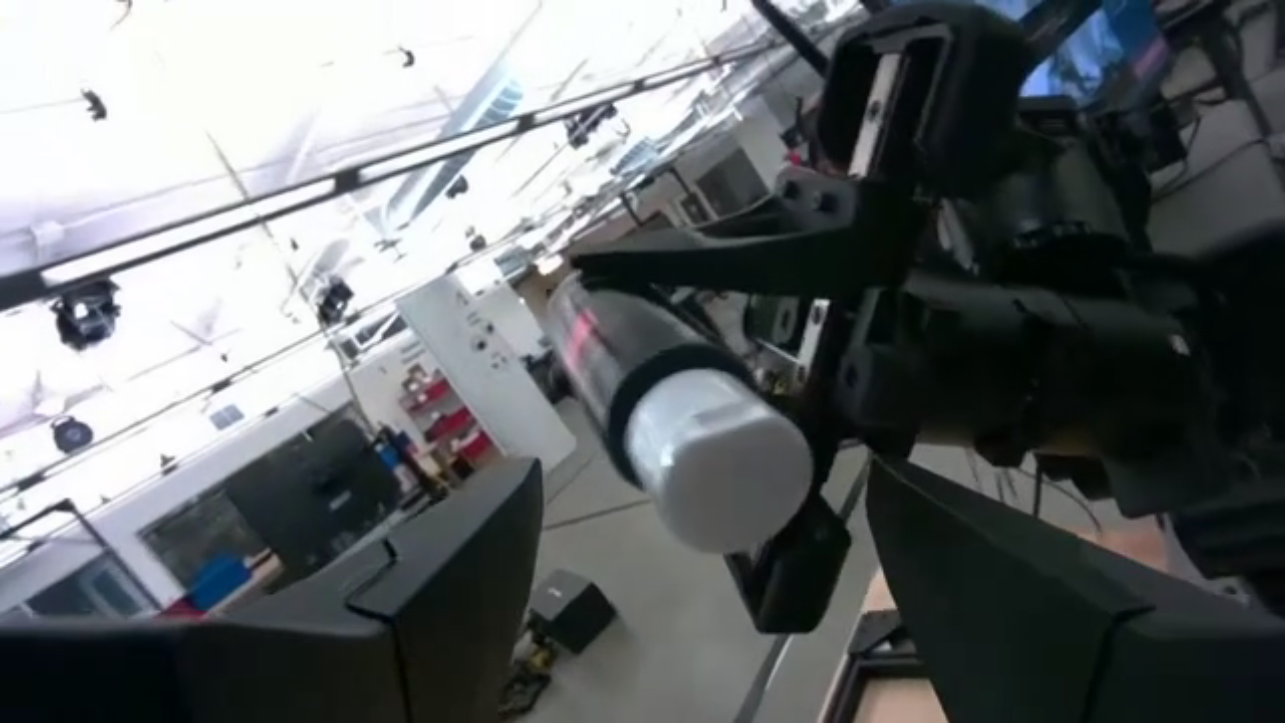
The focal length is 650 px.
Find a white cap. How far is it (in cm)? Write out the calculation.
Position in the image: (719, 454)
Endpoints: (647, 392), (782, 527)
Size in the image = √((782 − 647)² + (527 − 392)²) = 191 px
Real size ≈ 3.1 cm
Distance from the camera = focal length × real size ÷ size in the image = 650 × 3.1 ÷ 191 = 10.5 cm
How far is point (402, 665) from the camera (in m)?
0.060
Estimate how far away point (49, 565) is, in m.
3.677
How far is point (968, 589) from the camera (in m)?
0.079
